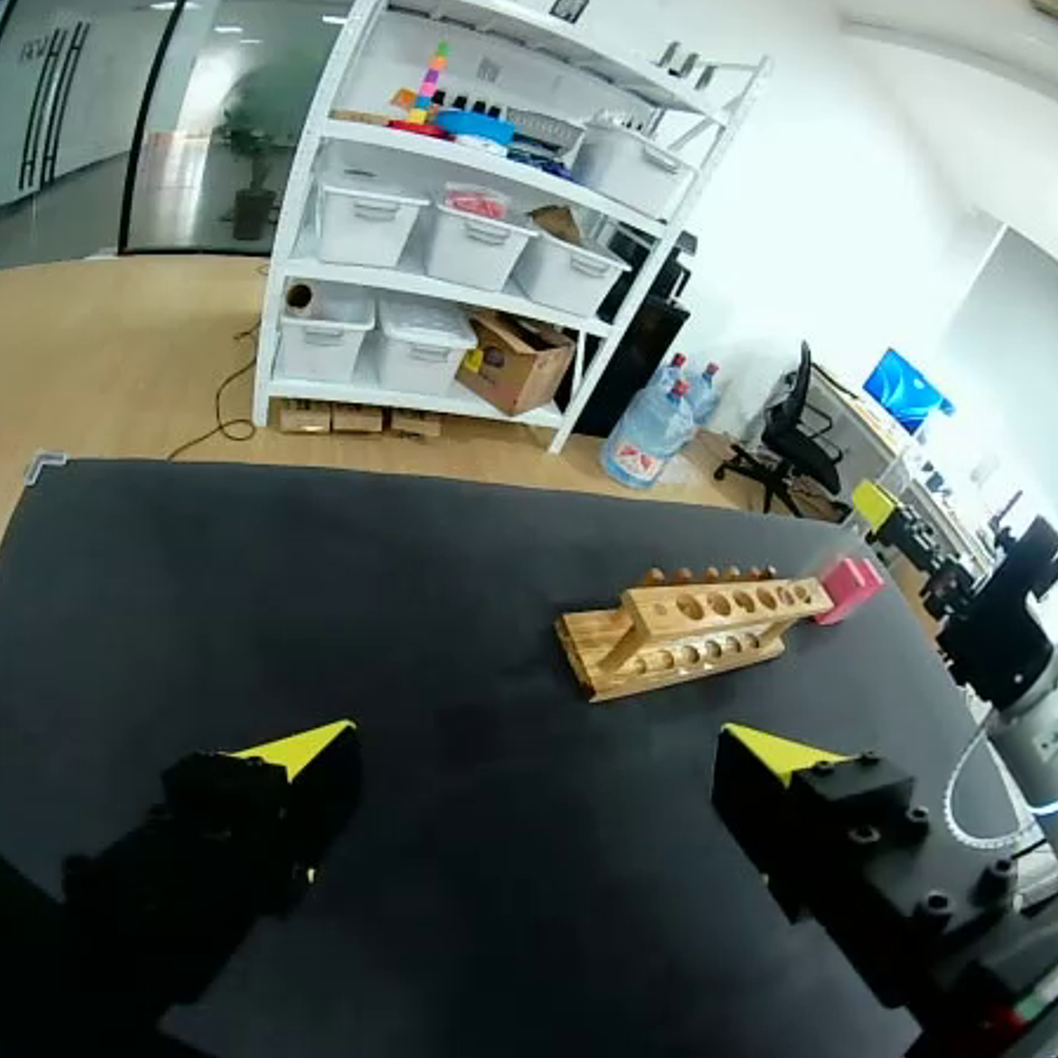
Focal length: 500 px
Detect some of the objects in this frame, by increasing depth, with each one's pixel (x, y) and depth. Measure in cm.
wooden test tube rack: [660, 632], 28.9 cm
pink block: [849, 583], 49.5 cm
white plastic bin: [359, 220], 104.4 cm
white storage shelf: [503, 170], 105.9 cm
white plastic bin: [620, 163], 109.4 cm
white plastic bin: [467, 248], 121.2 cm
white storage shelf: [408, 274], 122.6 cm
white plastic bin: [323, 345], 132.2 cm
white plastic bin: [559, 274], 135.3 cm
white plastic bin: [420, 345], 142.9 cm
cardboard box: [295, 415], 146.6 cm
white storage shelf: [364, 387], 147.8 cm
cardboard box: [345, 415], 155.3 cm
cardboard box: [517, 366], 159.2 cm
cardboard box: [425, 425], 168.1 cm
large water bottle: [656, 425], 182.6 cm
black office chair: [795, 451], 202.7 cm
computer monitor: [894, 382], 218.8 cm
large water bottle: [705, 397], 223.3 cm

